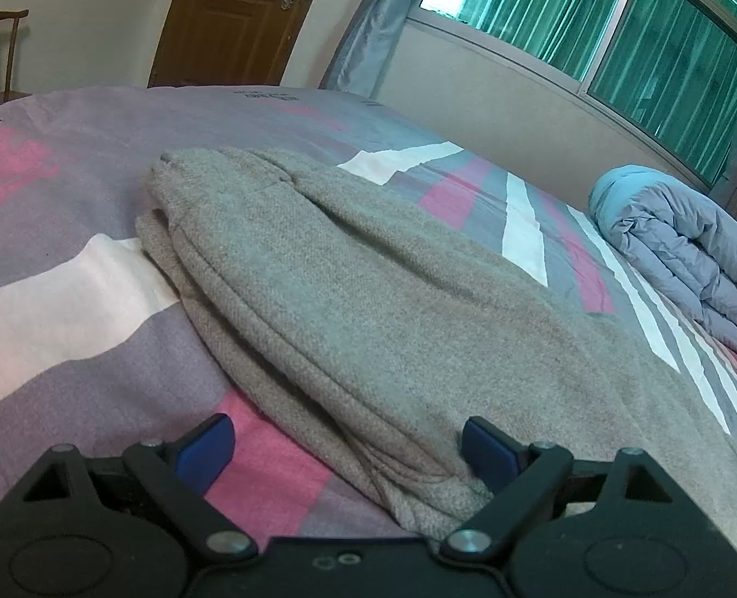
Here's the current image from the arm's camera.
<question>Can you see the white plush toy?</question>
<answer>No.</answer>
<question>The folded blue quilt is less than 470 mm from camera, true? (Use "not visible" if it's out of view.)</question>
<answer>No.</answer>
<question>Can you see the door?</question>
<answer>Yes.</answer>
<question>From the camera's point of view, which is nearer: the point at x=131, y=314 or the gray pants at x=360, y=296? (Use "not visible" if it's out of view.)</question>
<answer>point at x=131, y=314</answer>
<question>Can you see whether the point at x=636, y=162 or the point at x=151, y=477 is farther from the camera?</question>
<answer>point at x=636, y=162</answer>
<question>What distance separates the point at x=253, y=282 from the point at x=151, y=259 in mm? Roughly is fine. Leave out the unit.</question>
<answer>72</answer>
